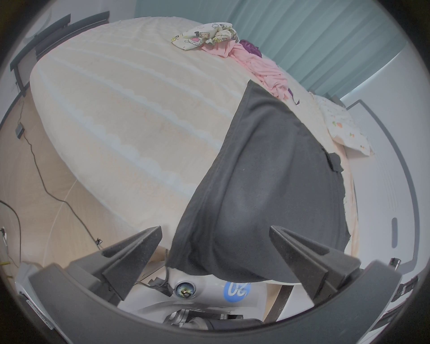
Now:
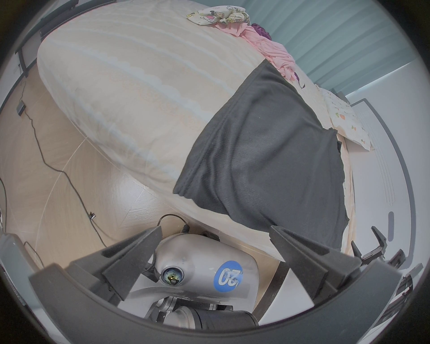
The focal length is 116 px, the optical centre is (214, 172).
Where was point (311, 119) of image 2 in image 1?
[307, 142]
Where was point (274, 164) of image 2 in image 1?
[263, 221]
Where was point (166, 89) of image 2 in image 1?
[145, 161]
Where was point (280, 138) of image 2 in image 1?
[271, 189]
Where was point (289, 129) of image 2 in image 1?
[282, 171]
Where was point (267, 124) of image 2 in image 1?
[257, 177]
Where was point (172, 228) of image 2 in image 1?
hidden
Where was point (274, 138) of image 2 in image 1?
[264, 192]
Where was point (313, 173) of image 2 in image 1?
[308, 209]
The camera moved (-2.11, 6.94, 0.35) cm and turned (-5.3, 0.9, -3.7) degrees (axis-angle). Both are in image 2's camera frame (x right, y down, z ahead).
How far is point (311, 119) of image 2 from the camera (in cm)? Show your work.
Match in image 1: (307, 142)
Lens distortion: too large to triangulate
Depth ≈ 28.0 cm
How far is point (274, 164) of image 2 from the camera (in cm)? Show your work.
Match in image 1: (263, 221)
Lens distortion: too large to triangulate
Depth ≈ 14.8 cm
